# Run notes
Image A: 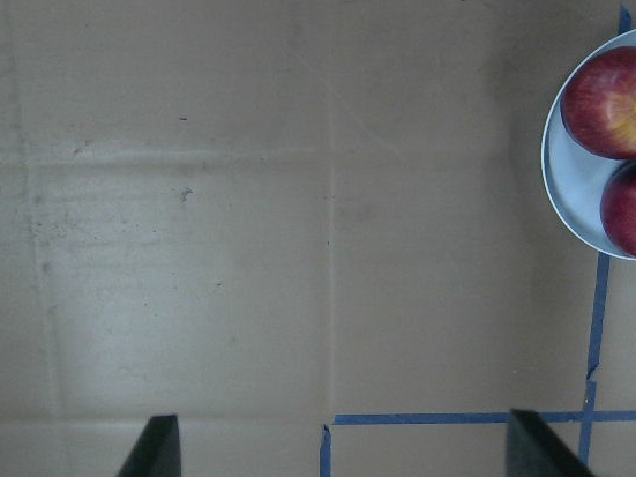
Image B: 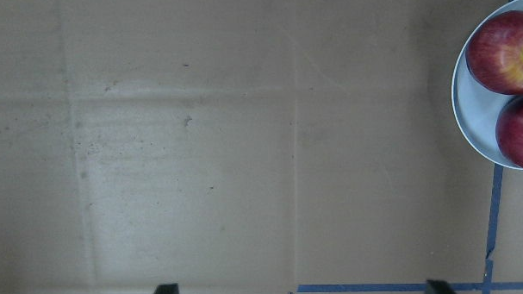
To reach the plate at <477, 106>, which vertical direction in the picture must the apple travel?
Down
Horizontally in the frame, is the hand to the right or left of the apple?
Left
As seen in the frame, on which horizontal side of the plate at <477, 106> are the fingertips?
Left
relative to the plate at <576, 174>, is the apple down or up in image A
Up
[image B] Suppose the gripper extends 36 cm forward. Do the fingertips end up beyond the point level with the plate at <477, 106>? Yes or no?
Yes
